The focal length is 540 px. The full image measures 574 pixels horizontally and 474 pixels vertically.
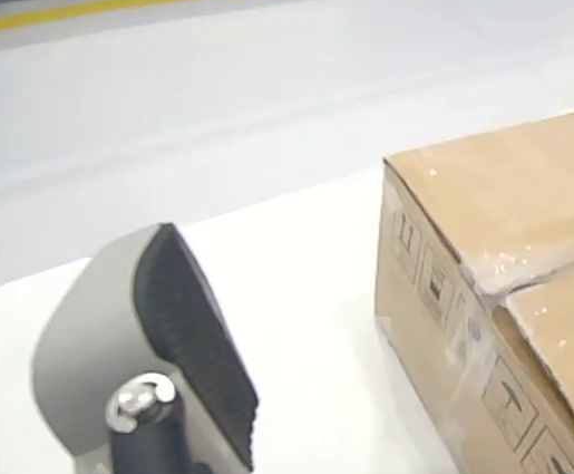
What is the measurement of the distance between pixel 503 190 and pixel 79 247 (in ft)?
4.07

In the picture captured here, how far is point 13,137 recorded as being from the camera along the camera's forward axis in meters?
1.67

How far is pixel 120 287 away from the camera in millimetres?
92

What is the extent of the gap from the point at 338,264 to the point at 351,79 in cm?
145.3

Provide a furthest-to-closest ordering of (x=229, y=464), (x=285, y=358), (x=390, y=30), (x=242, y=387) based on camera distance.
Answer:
(x=390, y=30) > (x=285, y=358) > (x=242, y=387) > (x=229, y=464)

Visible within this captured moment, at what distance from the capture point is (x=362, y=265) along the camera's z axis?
1.523ft

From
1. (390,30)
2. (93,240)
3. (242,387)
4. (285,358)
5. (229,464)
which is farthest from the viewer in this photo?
(390,30)

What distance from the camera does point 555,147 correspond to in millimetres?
304

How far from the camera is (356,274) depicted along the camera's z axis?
458mm

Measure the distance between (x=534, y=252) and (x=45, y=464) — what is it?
0.33m

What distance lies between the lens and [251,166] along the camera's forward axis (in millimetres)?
1525

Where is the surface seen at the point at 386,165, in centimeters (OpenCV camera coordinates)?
(5.5, -4.1, 30.2)

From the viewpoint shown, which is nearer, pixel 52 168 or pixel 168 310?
pixel 168 310

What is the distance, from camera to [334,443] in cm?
36.6

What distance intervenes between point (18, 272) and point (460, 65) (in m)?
1.46

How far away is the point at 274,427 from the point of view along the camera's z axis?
1.244 feet

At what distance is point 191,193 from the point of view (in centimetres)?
147.4

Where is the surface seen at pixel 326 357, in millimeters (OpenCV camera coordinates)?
(29, 91, 411)

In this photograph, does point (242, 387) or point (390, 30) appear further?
point (390, 30)

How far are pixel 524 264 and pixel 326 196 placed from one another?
29.8 cm

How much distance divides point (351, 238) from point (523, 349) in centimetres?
27.9

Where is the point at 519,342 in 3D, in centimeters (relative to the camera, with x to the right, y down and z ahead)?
(10.0, 4.7, 21.9)
